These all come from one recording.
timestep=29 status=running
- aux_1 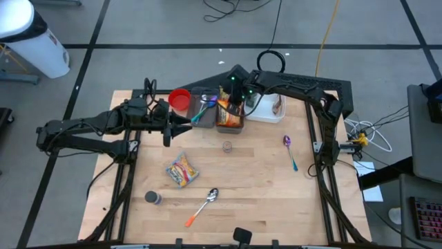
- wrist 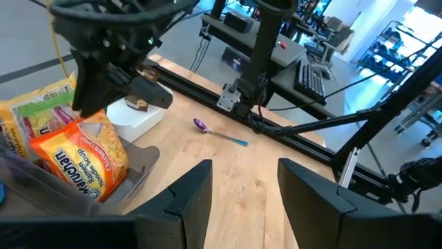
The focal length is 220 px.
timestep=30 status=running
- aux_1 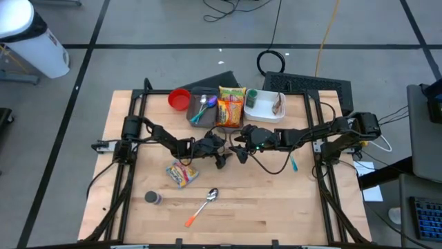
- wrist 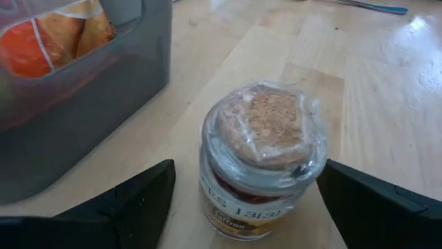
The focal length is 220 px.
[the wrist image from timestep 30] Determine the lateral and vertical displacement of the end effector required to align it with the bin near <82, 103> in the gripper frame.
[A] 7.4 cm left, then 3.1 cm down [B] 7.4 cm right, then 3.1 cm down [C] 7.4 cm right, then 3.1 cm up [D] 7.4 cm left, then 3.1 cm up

[D] 7.4 cm left, then 3.1 cm up

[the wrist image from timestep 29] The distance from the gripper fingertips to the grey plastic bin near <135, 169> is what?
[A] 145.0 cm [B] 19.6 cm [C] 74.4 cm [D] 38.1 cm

[D] 38.1 cm

